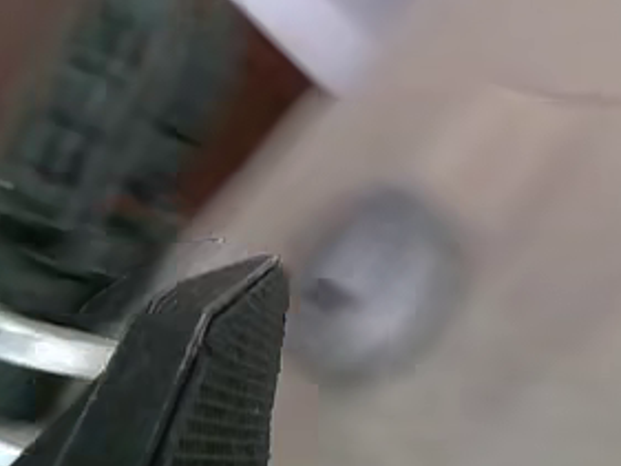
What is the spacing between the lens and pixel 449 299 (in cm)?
37.1

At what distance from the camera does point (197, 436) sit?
7.3 cm

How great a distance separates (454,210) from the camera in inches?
16.53

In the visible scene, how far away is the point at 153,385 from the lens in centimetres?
7.3

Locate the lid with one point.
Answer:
(376, 286)

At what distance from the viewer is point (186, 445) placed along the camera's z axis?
0.231 feet

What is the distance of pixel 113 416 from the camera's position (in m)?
0.071

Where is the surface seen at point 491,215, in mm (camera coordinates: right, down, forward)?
(83, -8, 393)

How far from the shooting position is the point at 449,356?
345 millimetres

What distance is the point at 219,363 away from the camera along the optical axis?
8.0cm
